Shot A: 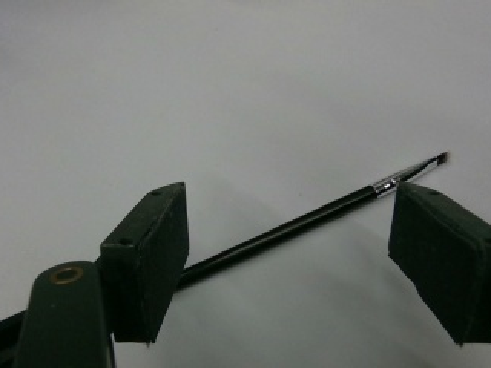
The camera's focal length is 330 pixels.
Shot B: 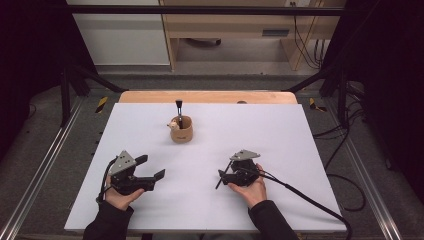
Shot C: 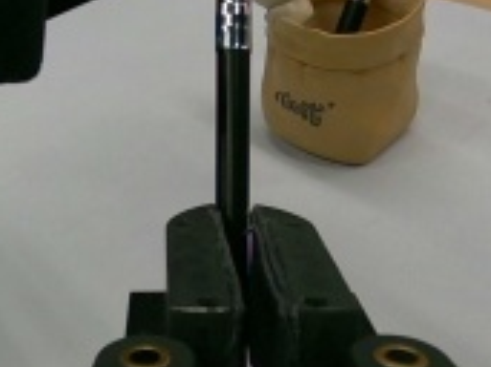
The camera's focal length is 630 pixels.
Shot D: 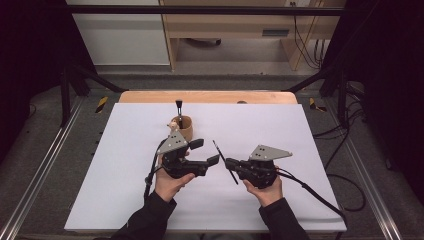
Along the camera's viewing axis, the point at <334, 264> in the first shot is 0.113m out.
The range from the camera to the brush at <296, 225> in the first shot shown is 0.119m.
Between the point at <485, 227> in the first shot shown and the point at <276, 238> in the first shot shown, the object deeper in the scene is the point at <276, 238> in the first shot shown.
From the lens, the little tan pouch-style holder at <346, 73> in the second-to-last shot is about 0.310m away.
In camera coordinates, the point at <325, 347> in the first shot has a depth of 0.101m.
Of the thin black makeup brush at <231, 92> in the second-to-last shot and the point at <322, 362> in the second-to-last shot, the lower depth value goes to the point at <322, 362> in the second-to-last shot.
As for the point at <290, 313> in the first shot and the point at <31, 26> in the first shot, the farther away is the point at <31, 26> in the first shot.
